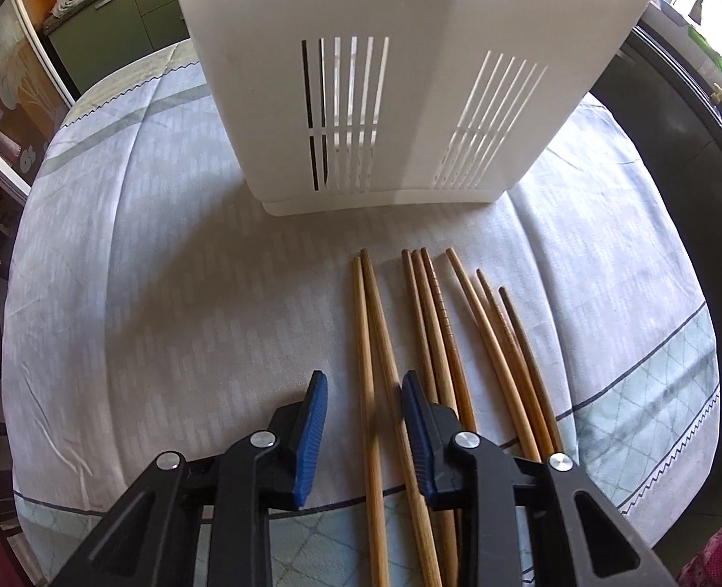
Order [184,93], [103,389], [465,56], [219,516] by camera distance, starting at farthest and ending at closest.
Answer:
1. [184,93]
2. [103,389]
3. [465,56]
4. [219,516]

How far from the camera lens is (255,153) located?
0.339 ft

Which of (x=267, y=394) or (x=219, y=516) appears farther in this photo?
(x=267, y=394)

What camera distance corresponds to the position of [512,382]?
5.05 inches

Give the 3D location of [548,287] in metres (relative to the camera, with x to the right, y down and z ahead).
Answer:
(0.101, -0.004, 0.149)

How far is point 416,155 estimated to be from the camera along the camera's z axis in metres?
0.12

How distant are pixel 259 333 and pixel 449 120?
4.57 inches

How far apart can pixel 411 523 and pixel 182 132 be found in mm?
265

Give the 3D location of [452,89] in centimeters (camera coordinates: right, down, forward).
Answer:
(2.9, -6.6, 8.2)

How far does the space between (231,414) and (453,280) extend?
119 mm

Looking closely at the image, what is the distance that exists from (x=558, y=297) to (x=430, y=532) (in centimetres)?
13.5

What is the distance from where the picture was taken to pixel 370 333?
0.14 metres

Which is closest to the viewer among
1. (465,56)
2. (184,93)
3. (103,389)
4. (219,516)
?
(219,516)

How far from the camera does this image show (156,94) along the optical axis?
7.39 inches

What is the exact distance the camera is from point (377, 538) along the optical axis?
10.5 centimetres

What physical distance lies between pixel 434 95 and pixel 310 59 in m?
0.04

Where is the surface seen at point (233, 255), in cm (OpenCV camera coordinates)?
(-6.2, -1.9, 14.4)

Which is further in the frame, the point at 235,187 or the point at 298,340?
the point at 235,187

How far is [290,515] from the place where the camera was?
0.357ft

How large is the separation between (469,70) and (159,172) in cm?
18.2

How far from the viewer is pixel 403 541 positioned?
0.11 metres

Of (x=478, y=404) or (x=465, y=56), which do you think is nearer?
(x=465, y=56)

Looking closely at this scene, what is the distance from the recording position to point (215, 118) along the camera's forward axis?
0.574 ft
